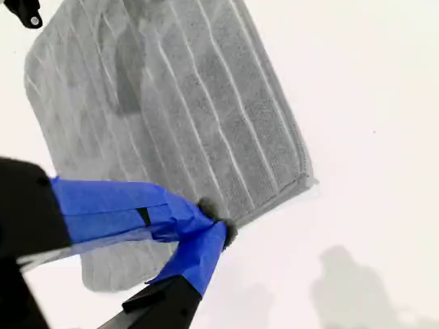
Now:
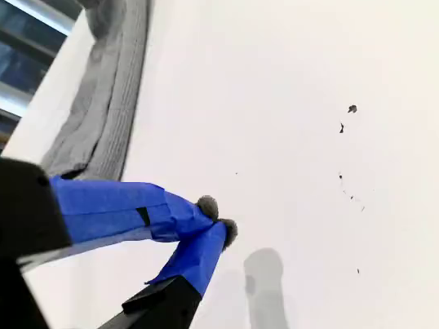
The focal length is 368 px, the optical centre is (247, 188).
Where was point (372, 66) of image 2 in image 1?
out of view
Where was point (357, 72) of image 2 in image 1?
out of view
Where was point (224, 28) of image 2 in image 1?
out of view
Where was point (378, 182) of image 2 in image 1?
out of view
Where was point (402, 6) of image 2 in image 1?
out of view
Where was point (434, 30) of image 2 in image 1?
out of view
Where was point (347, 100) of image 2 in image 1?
out of view
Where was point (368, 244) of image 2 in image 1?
out of view
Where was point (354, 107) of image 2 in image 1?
out of view
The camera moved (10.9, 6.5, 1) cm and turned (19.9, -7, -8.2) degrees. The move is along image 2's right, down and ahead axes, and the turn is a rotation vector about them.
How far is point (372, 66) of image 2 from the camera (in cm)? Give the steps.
In image 1: out of view, so can't triangulate
Depth by eye ≈ 15.2 cm
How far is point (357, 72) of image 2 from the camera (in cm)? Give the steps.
In image 1: out of view, so can't triangulate
Depth by eye ≈ 15.7 cm
